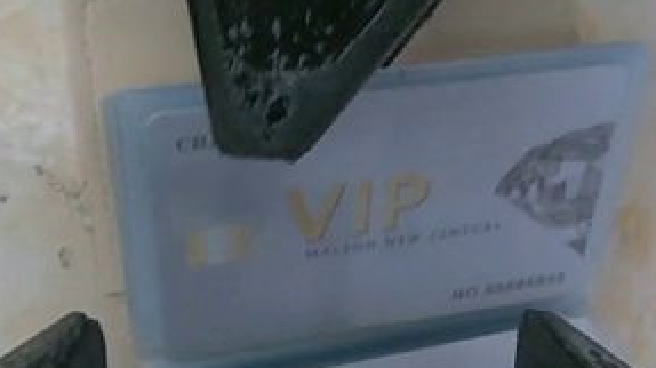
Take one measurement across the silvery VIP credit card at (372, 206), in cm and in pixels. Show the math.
Actual span ≈ 10.2 cm
Opposite edges: (123, 230), (622, 182)
Span in pixels = √((622 - 123)² + (230 - 182)²) = 501 px
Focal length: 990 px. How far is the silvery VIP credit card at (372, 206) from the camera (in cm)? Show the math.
Distance from the camera = focal length × actual span / span in pixels = 990 × 10.2 / 501 = 20.2 cm
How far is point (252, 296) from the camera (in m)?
0.19
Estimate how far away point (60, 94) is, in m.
0.19
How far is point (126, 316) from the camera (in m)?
0.19
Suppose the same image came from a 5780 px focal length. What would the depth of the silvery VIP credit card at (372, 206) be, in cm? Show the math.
Distance from the camera = focal length × actual span / span in pixels = 5780 × 10.2 / 501 = 117.7 cm
